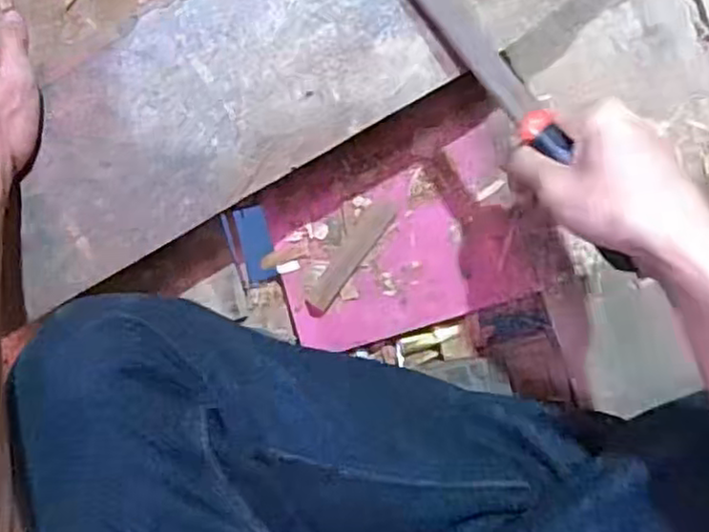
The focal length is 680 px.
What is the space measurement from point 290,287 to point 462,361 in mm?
150

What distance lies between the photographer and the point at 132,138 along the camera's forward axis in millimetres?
411

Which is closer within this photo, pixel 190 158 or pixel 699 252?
pixel 699 252

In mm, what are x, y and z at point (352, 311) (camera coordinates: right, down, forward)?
(-6, 32, 545)

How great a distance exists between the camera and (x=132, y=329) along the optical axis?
14.13 inches

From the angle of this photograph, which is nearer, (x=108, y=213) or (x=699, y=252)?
(x=699, y=252)

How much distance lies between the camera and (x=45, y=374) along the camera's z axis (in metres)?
0.33

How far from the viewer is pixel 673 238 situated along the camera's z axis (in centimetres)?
36.7

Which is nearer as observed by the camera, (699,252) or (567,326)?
(699,252)

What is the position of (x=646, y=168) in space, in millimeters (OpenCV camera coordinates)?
(147, -54, 382)

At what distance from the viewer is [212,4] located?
0.41 meters

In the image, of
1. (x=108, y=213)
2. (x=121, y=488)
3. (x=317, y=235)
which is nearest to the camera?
(x=121, y=488)

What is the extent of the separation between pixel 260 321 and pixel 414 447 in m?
0.16

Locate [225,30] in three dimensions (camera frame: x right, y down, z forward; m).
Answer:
(-0.084, -0.152, 0.414)

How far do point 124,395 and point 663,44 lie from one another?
0.48 meters

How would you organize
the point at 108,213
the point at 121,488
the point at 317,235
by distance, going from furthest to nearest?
the point at 317,235, the point at 108,213, the point at 121,488

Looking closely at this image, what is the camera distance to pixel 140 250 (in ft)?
1.39

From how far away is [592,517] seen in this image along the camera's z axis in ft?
1.49

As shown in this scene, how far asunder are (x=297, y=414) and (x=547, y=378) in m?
0.26

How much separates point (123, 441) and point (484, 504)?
225 millimetres

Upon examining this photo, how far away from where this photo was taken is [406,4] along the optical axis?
432 millimetres

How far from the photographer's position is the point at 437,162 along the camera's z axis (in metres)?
0.54

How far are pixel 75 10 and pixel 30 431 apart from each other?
318 millimetres
